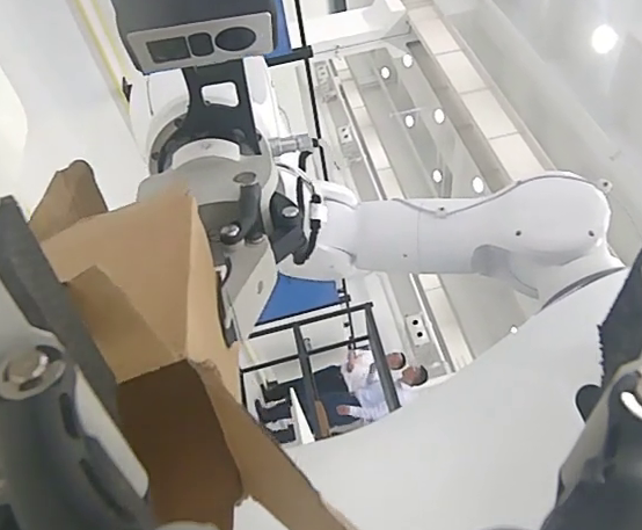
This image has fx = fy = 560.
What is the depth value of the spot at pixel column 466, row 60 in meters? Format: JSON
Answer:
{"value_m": 5.94}
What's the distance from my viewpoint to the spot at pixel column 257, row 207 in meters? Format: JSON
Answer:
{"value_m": 0.26}
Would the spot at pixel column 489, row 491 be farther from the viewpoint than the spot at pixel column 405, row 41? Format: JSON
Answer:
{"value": false}
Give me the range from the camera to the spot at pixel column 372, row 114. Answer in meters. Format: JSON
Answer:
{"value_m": 6.47}
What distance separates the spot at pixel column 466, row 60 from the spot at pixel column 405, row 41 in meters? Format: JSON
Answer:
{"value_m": 0.87}
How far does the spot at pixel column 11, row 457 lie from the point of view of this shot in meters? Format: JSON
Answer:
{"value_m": 0.07}
